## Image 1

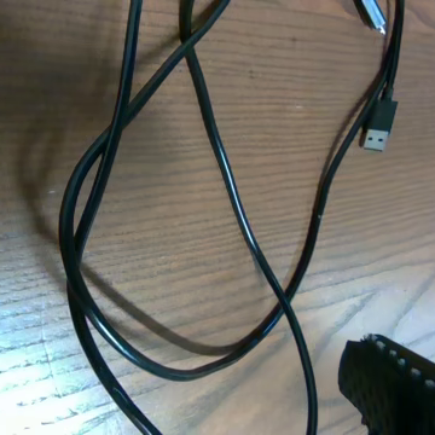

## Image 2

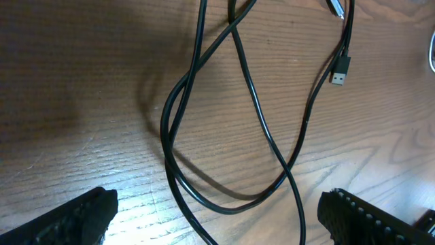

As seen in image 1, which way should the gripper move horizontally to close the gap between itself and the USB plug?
right
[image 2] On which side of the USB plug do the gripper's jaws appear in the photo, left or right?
left
